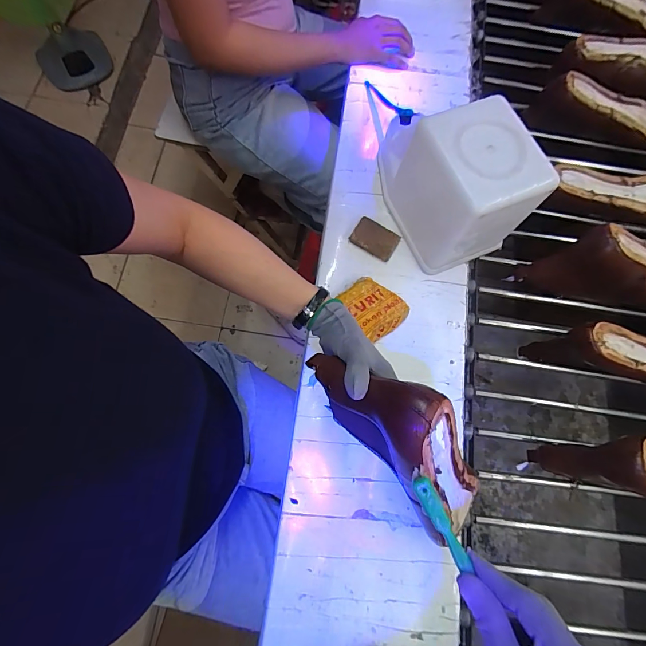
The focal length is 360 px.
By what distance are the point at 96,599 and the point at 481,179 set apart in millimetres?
515

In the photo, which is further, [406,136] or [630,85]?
[630,85]

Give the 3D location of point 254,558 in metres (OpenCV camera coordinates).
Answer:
(-0.100, 0.344, 0.527)

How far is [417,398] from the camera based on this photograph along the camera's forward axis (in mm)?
302

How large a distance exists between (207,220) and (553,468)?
55.7cm

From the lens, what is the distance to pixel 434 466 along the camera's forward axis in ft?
1.033

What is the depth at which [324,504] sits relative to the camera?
463mm

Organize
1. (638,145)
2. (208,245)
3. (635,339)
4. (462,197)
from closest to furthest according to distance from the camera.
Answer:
(208,245)
(462,197)
(635,339)
(638,145)

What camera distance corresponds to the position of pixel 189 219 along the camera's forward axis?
0.373 meters

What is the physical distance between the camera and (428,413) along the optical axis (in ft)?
0.959

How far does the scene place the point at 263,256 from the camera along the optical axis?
15.61 inches

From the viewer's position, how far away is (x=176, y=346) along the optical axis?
11.84 inches

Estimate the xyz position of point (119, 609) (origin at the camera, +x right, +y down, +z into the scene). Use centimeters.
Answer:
(-13.4, 18.9, 23.8)

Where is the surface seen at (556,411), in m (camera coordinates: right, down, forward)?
(0.465, 0.176, 0.719)

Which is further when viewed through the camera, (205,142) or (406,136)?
(205,142)

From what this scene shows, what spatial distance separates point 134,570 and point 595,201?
0.783 metres

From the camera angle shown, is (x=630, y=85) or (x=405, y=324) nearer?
(x=405, y=324)

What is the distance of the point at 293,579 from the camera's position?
0.437 metres

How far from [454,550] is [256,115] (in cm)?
75.7

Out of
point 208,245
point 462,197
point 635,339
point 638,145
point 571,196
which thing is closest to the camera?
point 208,245

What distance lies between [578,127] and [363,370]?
70.2 centimetres

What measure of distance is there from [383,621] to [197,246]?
0.486 m

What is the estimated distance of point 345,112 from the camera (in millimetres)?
647
